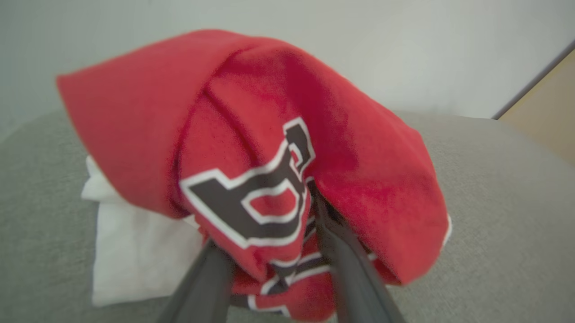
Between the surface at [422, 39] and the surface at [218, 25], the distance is 34.8 cm.
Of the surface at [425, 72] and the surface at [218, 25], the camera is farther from the surface at [425, 72].
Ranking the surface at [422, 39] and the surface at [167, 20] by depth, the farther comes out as the surface at [422, 39].
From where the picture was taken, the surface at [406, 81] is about 44.2 cm away.
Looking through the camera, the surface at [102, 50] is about 24.1 cm away.
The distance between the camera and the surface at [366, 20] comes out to 31.8 cm.
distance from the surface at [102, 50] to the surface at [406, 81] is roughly 50.5 cm
